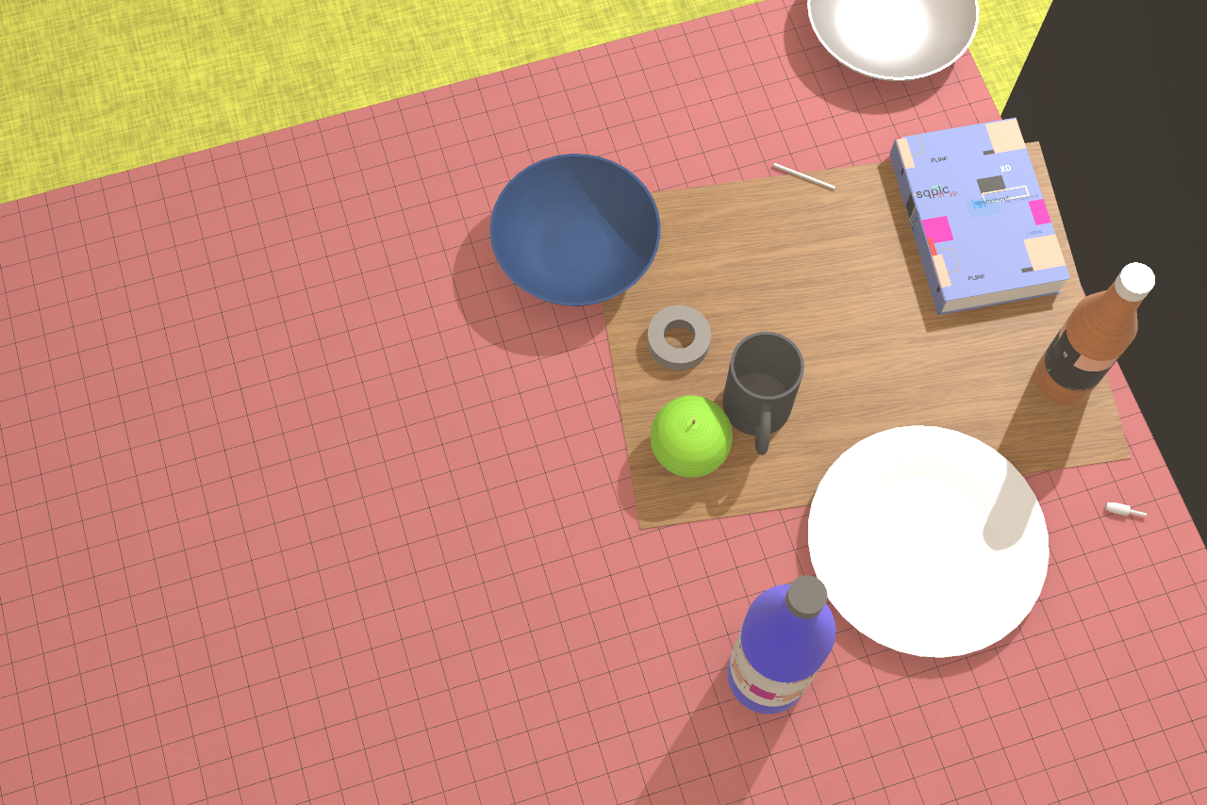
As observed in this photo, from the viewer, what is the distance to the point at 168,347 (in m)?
1.58

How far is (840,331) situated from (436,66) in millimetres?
1072

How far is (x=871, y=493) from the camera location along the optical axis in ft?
4.98

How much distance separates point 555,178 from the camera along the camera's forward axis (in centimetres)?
161.7

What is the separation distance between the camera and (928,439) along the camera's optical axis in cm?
152.9

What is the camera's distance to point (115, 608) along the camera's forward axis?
1.48 metres

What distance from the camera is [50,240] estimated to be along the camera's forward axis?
5.328 feet

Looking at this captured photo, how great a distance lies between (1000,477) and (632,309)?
406mm

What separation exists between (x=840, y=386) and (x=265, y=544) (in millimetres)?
593

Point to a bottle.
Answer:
[782, 646]

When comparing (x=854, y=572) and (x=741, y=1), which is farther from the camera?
(x=741, y=1)

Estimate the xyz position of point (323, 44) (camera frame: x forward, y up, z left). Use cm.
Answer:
(243.2, 56.3, 44.0)

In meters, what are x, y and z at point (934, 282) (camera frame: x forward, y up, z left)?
(1.588, 0.123, -0.339)

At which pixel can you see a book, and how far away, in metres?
(978,216), 1.598 metres

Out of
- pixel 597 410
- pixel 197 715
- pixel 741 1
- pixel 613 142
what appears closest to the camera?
pixel 197 715

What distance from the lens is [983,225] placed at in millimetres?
1594

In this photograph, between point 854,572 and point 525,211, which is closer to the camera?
point 854,572

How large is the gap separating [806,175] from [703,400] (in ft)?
1.02

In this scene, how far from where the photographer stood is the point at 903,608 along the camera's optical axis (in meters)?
1.48
